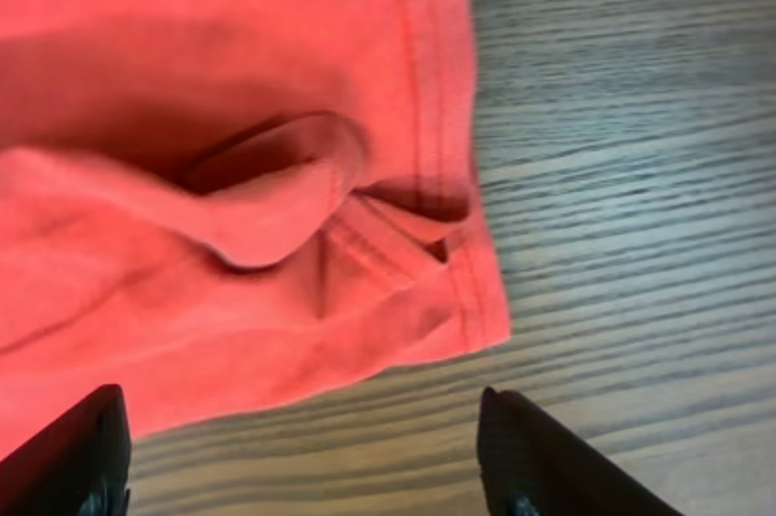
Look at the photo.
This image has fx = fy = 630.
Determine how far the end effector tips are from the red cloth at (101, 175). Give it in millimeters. 88 millimeters.
